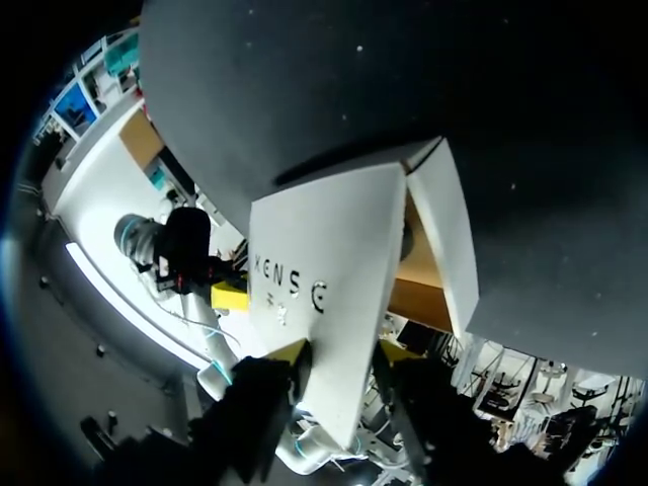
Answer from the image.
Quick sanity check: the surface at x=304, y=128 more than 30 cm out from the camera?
no

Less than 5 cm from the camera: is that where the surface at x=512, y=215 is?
no

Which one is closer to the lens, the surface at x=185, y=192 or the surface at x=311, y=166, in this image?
surface at x=311, y=166

